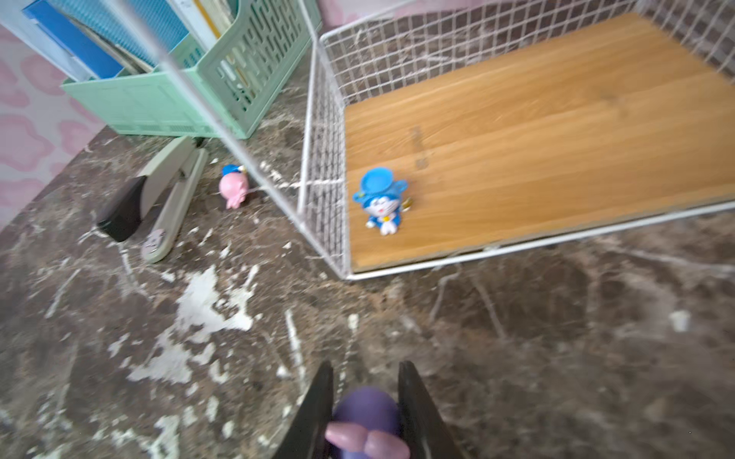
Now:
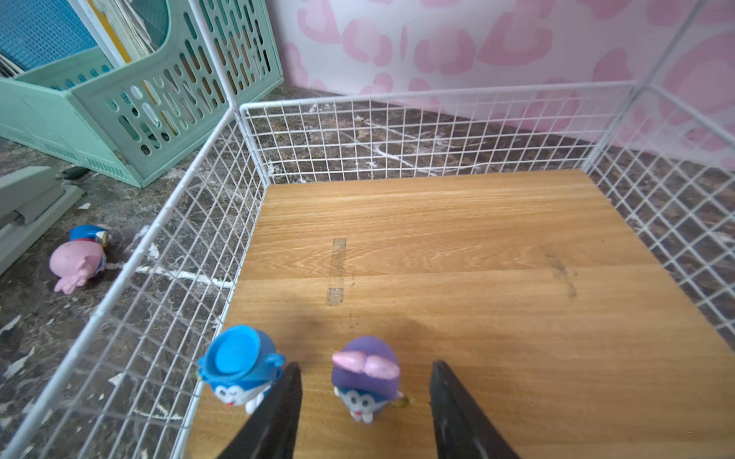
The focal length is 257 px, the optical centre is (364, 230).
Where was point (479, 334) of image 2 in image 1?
[542, 159]
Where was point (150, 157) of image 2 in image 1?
[247, 112]
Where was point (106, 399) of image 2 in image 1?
[287, 255]
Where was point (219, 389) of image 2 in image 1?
[373, 202]
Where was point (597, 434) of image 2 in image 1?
[644, 196]
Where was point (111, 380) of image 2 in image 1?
[284, 246]
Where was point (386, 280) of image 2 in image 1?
[459, 144]
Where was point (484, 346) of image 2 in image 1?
[546, 165]
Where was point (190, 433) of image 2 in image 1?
[351, 252]
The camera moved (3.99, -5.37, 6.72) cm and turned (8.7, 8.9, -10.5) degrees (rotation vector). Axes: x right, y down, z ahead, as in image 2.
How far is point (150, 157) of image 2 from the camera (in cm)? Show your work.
Same point in image 1: (247, 112)
Lens distortion: small, but non-square pixels can throw off triangulation
Depth ≈ 26.4 cm
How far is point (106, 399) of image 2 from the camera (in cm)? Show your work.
Same point in image 1: (287, 255)
Lens distortion: small, but non-square pixels can throw off triangulation
Depth ≈ 15.1 cm
